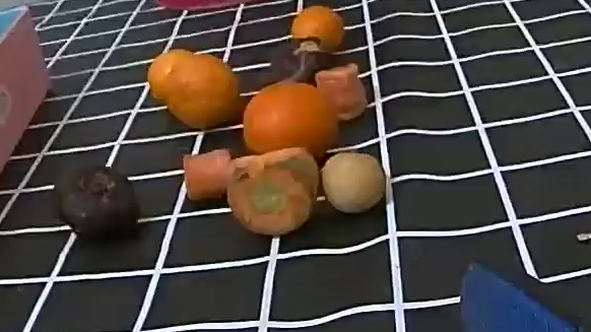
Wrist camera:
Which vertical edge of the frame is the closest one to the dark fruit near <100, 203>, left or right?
left
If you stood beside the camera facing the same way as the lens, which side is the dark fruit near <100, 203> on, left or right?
left
